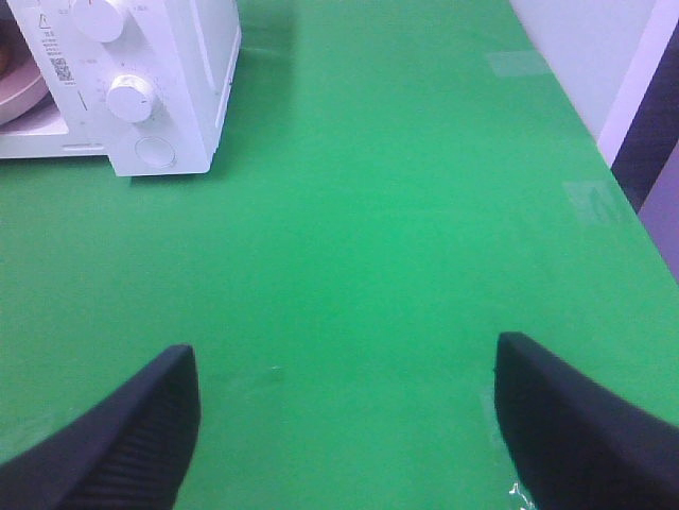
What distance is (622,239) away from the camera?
0.482 m

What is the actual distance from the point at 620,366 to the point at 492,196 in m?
0.193

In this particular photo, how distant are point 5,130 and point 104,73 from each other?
0.557 ft

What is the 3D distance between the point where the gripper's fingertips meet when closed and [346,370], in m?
0.287

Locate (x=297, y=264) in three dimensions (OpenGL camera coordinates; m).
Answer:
(-0.038, -0.024, -0.467)

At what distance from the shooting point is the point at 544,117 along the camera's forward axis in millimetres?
607

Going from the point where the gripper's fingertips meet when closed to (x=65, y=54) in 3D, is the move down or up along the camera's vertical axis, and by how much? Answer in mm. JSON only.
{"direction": "up", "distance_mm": 176}

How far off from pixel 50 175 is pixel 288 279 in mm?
288

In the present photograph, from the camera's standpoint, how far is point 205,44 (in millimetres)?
510

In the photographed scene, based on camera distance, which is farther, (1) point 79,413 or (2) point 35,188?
(2) point 35,188

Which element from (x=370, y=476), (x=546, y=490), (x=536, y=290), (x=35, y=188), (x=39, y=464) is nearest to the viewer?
(x=39, y=464)

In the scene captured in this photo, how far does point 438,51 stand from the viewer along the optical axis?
70.6 centimetres

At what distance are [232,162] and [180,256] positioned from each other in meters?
0.131

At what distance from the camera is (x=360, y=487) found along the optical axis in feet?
1.130

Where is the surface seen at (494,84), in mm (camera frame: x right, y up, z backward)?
(188, 185, -652)

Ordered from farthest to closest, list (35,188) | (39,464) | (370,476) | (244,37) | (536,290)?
(244,37)
(35,188)
(536,290)
(370,476)
(39,464)

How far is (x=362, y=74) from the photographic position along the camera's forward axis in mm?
670

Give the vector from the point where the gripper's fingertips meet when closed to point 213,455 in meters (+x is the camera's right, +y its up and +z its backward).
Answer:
(-0.086, -0.116, -0.240)

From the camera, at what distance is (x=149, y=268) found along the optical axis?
467 mm

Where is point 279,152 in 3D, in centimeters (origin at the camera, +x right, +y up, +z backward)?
(-6.6, 9.0, -56.9)

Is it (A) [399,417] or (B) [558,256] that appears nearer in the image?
(A) [399,417]

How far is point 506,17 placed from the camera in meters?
0.764

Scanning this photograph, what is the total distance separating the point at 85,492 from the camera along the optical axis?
0.223ft

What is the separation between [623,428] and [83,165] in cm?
58.2

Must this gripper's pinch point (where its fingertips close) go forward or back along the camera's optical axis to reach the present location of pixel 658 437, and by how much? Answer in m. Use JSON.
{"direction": "back", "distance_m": 0.043}

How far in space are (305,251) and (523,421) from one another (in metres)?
0.377
